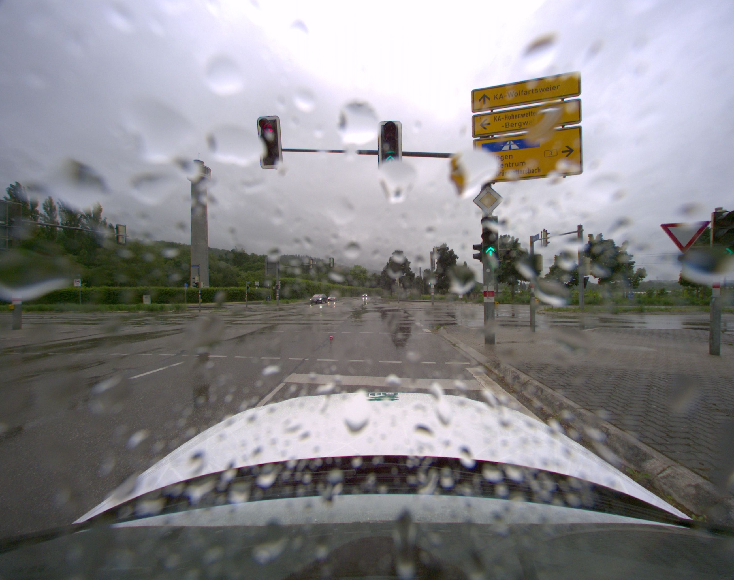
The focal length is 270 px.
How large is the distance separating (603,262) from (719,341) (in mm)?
33385

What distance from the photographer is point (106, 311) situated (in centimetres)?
2634

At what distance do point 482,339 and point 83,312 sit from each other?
119 feet

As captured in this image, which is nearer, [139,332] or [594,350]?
[594,350]

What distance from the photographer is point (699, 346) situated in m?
7.18

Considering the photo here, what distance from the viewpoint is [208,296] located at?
45973mm

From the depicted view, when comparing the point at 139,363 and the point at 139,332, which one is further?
the point at 139,332

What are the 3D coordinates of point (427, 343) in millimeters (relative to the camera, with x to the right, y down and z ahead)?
(1565, 1540, 7722)

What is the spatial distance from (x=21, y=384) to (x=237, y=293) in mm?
36884

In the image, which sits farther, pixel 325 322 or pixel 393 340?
pixel 325 322

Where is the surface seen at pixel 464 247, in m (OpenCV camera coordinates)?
(2.67, -1.15, 7.94)

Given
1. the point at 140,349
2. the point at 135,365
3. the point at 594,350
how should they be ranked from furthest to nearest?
1. the point at 140,349
2. the point at 594,350
3. the point at 135,365

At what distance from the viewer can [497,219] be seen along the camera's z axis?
7.60m

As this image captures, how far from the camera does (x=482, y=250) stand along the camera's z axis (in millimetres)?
7552

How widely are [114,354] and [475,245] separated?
398 inches

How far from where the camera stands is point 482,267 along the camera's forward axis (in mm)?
7731

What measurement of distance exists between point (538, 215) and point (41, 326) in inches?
924

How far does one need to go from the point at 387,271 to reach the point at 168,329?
142ft

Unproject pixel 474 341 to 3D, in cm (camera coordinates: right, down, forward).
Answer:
(290, 150, 780)

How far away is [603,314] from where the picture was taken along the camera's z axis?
15.9 metres

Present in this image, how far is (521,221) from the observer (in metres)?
7.44

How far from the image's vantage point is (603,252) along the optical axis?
113 ft

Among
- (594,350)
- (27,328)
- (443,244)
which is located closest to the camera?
(594,350)
